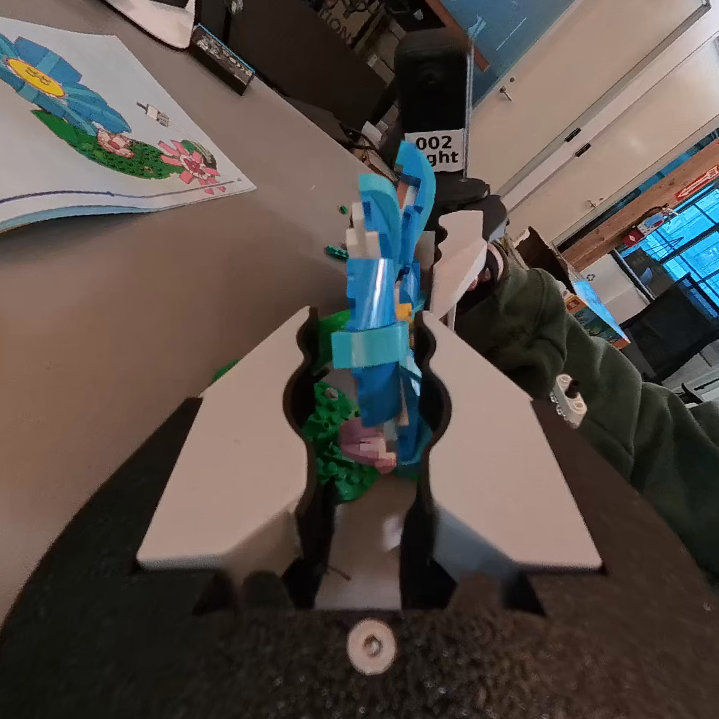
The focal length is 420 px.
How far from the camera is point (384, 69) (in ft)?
11.45

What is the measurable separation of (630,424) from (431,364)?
32.9cm

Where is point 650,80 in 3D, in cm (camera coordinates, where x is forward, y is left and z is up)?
(378.5, -270.0, 258.0)

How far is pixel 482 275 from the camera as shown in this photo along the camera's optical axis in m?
0.26

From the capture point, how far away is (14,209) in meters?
0.15

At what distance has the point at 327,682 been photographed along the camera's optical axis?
0.05 meters

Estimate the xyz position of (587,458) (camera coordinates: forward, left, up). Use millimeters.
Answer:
(79, -44, -19)

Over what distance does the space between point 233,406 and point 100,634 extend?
45mm

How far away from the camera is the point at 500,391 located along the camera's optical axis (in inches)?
3.79

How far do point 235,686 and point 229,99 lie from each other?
0.41 m

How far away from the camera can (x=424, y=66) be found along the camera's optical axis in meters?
0.24

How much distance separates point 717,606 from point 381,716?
4.9cm

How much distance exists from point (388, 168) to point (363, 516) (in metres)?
0.50

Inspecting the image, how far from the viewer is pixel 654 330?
7.115 feet

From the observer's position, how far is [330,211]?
14.31 inches

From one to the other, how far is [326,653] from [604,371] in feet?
1.28

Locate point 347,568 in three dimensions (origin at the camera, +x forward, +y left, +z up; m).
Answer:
(0.178, 0.005, -0.088)

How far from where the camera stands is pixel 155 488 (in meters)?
0.07
